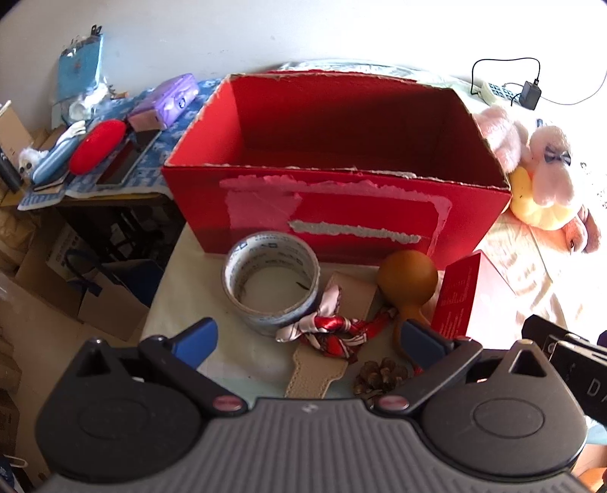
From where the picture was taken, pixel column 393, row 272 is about 0.25 meters away.
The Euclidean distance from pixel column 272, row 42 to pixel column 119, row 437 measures 0.82 meters.
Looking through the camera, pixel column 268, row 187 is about 0.21 meters away.
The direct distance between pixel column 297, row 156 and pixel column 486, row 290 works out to 0.31 meters.
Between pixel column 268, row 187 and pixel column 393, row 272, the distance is 0.13 meters.
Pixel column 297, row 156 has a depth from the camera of 0.41 meters.
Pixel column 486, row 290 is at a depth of 0.21 meters.
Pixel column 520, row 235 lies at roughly 0.33 meters from the camera.
